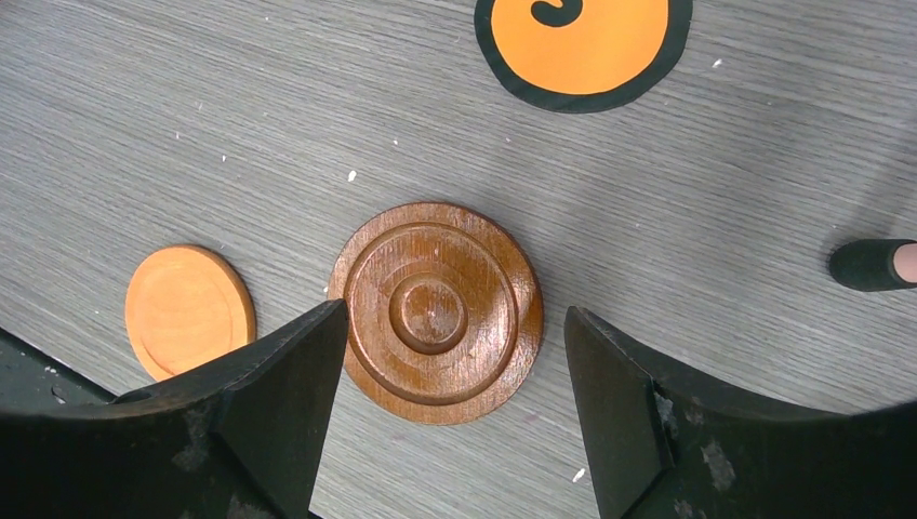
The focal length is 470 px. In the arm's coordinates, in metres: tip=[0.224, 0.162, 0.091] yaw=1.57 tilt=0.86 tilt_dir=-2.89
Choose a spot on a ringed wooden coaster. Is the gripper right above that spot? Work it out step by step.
Ringed wooden coaster: at (434, 280)
Going straight down, the gripper lands at: (496, 290)
Error right in the picture ≈ -0.031 m
Error up in the picture ≈ 0.003 m
Picture right, in the arm's axes = (cos(yaw), sin(yaw)) = (cos(1.57), sin(1.57)) = (0.001, 1.000)
Picture up, in the arm's axes = (-sin(yaw), cos(yaw)) = (-1.000, 0.001)
Move = error right · picture right + error up · picture up = -0.031 · (0.001, 1.000) + 0.003 · (-1.000, 0.001) = (-0.003, -0.031) m
Target = tip + move = (0.224, 0.162) + (-0.003, -0.031) = (0.221, 0.131) m
Distance to move = √((-0.003)² + (-0.031)²) = 0.031 m
Lined up (within 0.02 m)? 0.031 ≥ 0.02, so no
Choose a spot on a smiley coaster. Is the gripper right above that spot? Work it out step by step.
Smiley coaster: at (577, 53)
Going straight down, the gripper lands at: (496, 290)
Error right in the picture ≈ 0.034 m
Error up in the picture ≈ 0.105 m
Picture right, in the arm's axes = (cos(yaw), sin(yaw)) = (cos(1.57), sin(1.57)) = (0.001, 1.000)
Picture up, in the arm's axes = (-sin(yaw), cos(yaw)) = (-1.000, 0.001)
Move = error right · picture right + error up · picture up = 0.034 · (0.001, 1.000) + 0.105 · (-1.000, 0.001) = (-0.105, 0.034) m
Target = tip + move = (0.224, 0.162) + (-0.105, 0.034) = (0.119, 0.196) m
Distance to move = √((-0.105)² + 0.034²) = 0.110 m
Lined up (within 0.02 m)? 0.110 ≥ 0.02, so no
